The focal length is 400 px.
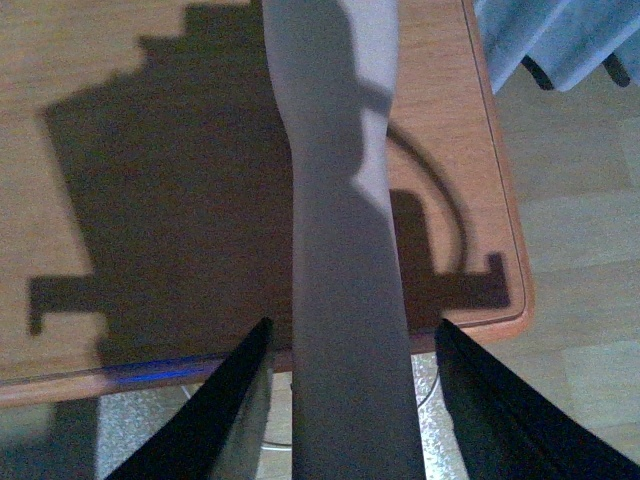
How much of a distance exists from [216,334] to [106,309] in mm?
41

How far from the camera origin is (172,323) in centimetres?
13.8

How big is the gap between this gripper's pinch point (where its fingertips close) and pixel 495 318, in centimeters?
7.0

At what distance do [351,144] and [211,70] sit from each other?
0.086 meters

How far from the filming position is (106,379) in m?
0.135

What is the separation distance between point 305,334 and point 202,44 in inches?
5.13

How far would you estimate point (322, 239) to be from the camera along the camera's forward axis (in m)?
0.094

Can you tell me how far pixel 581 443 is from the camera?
6.3 centimetres

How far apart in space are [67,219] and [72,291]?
0.089ft

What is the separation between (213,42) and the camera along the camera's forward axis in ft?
0.521

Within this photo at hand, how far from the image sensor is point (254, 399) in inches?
3.35

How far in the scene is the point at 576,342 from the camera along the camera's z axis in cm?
66.3

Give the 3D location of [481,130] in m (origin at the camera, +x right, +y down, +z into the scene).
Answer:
(0.064, -0.045, 0.156)

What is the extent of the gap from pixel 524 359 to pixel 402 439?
67.6cm

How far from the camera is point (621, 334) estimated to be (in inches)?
26.23

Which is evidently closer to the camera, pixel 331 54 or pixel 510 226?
pixel 331 54

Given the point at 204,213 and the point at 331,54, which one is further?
the point at 204,213

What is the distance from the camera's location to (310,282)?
0.092m

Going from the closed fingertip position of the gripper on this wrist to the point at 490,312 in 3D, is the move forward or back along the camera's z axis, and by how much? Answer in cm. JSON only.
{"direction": "forward", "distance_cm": 4.3}

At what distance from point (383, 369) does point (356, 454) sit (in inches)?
0.68

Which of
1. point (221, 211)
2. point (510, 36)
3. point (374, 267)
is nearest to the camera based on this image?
point (374, 267)

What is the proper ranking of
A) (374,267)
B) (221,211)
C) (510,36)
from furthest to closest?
(510,36), (221,211), (374,267)

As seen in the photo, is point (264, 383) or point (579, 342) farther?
point (579, 342)

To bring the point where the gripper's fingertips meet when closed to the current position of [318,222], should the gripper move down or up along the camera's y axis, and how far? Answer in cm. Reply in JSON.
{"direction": "up", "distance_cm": 2.8}

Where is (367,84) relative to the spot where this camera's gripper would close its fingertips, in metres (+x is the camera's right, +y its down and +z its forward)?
(0.005, -0.066, 0.007)

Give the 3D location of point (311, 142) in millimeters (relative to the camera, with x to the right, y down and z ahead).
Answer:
(-2, -27, 105)

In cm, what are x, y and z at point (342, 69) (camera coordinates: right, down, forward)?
(0.6, -4.7, 10.7)
